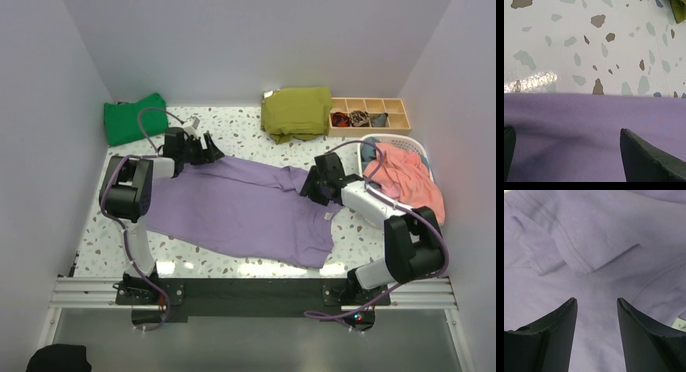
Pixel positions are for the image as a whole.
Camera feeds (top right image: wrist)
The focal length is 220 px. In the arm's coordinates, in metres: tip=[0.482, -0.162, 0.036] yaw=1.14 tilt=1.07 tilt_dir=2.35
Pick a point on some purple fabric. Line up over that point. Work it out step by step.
Purple fabric: at (564, 173)
Where the gripper would land: (554, 132)
Error right in the image ~ 0.011 m
Error up in the image ~ -0.032 m
Image right, in the arm's axes = (cos(yaw), sin(yaw)) = (cos(1.14), sin(1.14)) = (0.418, 0.909)
Image up, in the arm's axes = (-sin(yaw), cos(yaw)) = (-0.909, 0.418)
Move = error right * image right + error up * image up = 0.011 * (0.418, 0.909) + (-0.032) * (-0.909, 0.418) = (0.034, -0.003) m
Target = tip + move = (0.482, -0.162) + (0.034, -0.003) = (0.516, -0.165) m
Distance to move = sqrt(0.034**2 + (-0.003)**2) = 0.034 m
Lined up to begin with (within 0.02 m)? 0.034 >= 0.02, so no
